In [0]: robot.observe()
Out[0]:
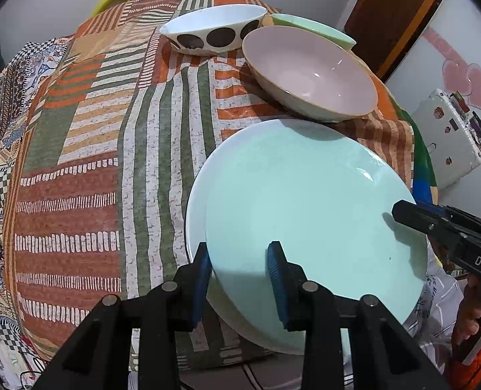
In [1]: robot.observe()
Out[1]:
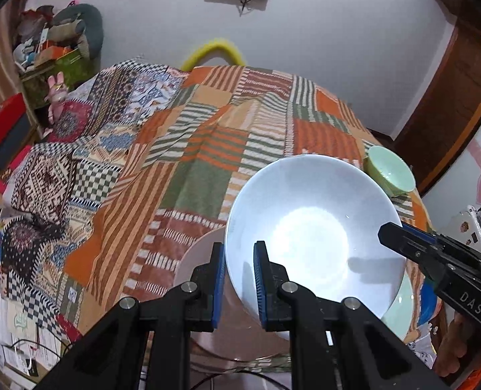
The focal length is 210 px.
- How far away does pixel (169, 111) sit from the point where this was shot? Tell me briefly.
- Pixel (169, 111) sits about 54.6cm away.
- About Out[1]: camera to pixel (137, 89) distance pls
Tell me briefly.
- Approximately 65.8cm.
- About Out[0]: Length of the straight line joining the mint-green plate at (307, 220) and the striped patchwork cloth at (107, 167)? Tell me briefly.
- Roughly 18.0cm.
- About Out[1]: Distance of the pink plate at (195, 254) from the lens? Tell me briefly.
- Maybe 21.4cm.
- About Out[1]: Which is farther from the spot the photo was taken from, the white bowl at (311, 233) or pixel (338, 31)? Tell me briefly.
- Pixel (338, 31), it's more distant.
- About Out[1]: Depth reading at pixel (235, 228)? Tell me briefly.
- Estimated at 13.1cm.
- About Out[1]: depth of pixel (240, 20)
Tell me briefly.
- Its depth is about 102.8cm.
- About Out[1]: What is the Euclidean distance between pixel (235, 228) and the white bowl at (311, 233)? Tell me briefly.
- Around 7.4cm.
